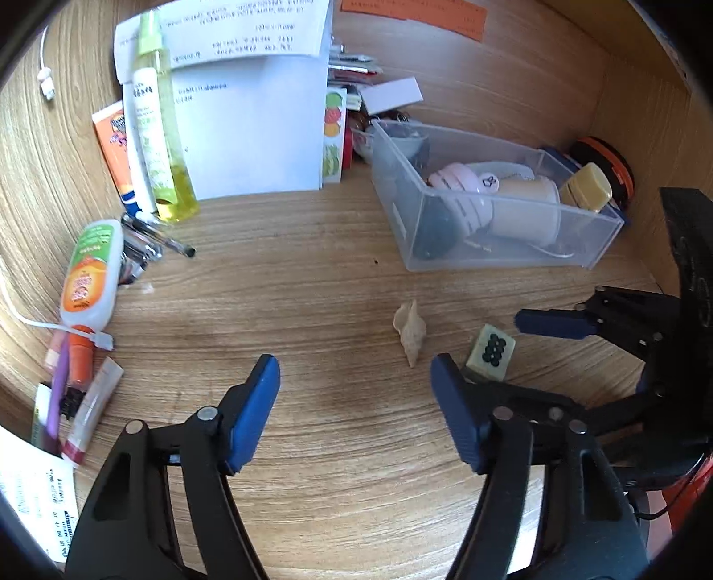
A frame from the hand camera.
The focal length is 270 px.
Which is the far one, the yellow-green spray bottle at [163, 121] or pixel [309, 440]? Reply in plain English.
For the yellow-green spray bottle at [163, 121] versus pixel [309, 440], the deeper object is the yellow-green spray bottle at [163, 121].

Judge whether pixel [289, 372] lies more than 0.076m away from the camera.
yes

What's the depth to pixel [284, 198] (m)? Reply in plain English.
Measured from the camera, pixel [284, 198] is 0.263m away.

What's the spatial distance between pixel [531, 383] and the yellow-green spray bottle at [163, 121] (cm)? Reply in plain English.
Straight-line distance, pixel [531, 383] to the yellow-green spray bottle at [163, 121]: 35.1cm.

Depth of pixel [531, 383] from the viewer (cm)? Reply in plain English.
In camera coordinates, pixel [531, 383] has a depth of 14.8cm.

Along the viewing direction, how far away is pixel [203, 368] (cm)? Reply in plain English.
Seen from the camera, pixel [203, 368] lies at a depth of 14.0cm.

